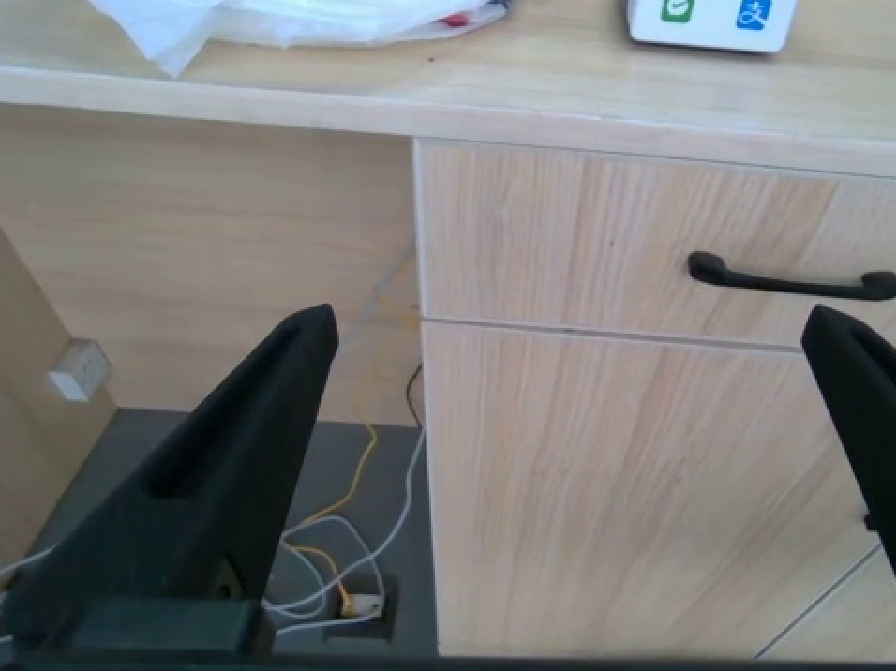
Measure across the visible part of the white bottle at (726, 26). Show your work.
Actual span ≈ 9.2 cm
Edge pixels: (630, 26), (788, 26)
Span in the image = 788 - 630 = 158 px
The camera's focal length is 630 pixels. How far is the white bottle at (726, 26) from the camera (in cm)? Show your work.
Distance from the camera = focal length · actual span / span in the image = 630 · 9.2 / 158 = 36.7 cm
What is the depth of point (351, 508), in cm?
121.6
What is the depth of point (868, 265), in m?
0.362
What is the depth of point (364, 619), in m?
1.094
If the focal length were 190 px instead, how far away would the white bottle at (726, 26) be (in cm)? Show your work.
Distance from the camera = focal length · actual span / span in the image = 190 · 9.2 / 158 = 11.1 cm
